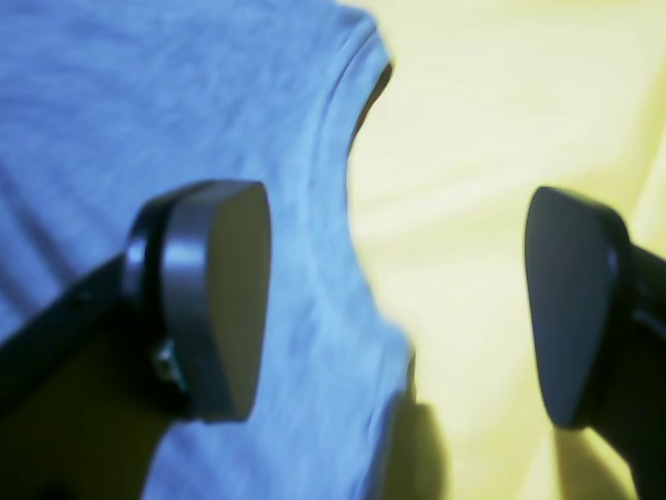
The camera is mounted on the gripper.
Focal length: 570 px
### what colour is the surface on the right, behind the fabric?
it's a pale yellow.

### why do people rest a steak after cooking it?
resting helps the meat hold on to its juices when it's cut.

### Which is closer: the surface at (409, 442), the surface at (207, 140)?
surface at (409, 442)

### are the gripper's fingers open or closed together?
they're open, with a gap between them.

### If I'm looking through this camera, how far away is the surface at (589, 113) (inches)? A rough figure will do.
12

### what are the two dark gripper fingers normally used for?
they're used for grasping and holding things.

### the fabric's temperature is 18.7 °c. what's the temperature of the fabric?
the fabric is at 18.7 °c.

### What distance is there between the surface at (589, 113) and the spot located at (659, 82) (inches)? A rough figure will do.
2

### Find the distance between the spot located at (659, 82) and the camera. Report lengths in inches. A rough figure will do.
12

